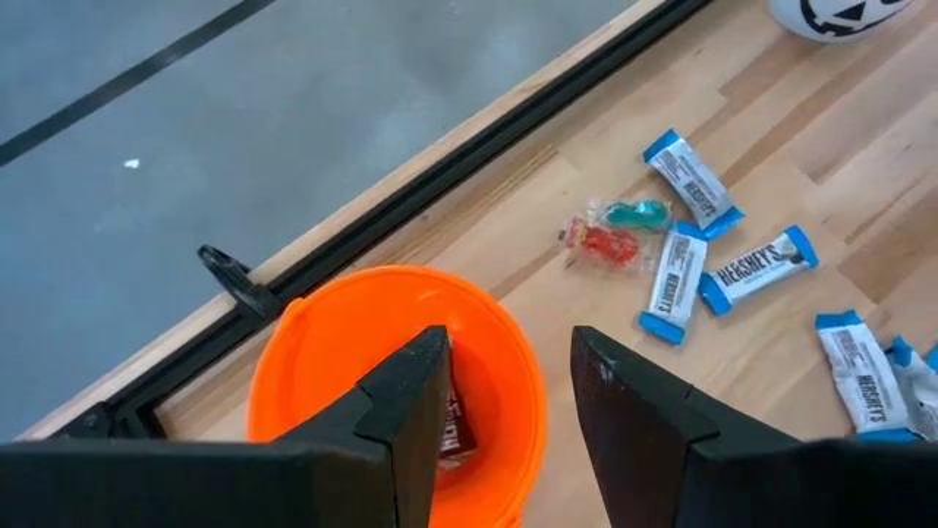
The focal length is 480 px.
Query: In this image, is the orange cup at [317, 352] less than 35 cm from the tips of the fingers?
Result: Yes
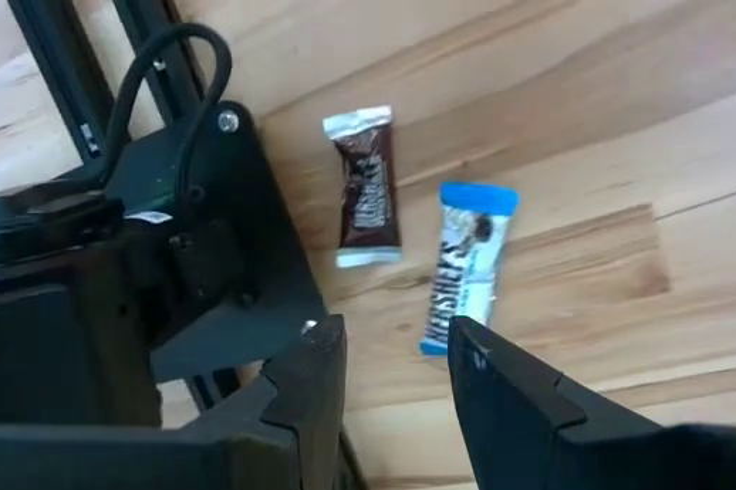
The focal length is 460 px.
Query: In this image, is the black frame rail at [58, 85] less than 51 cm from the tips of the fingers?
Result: Yes
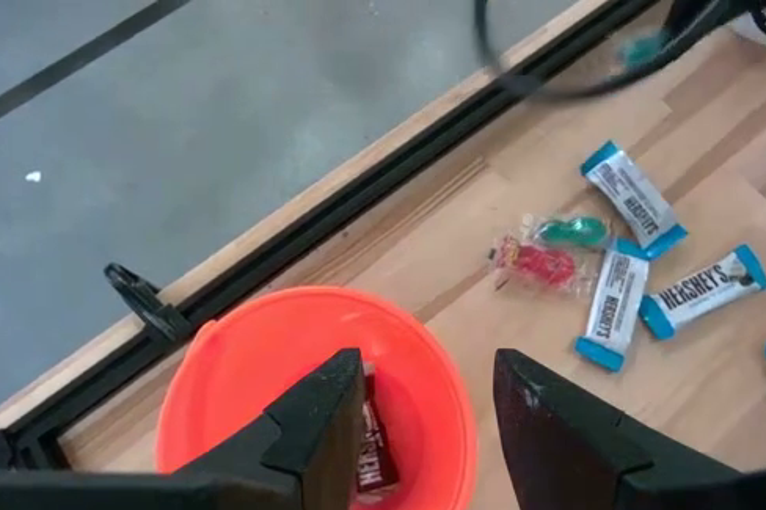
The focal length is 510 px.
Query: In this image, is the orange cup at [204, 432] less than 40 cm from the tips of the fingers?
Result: Yes
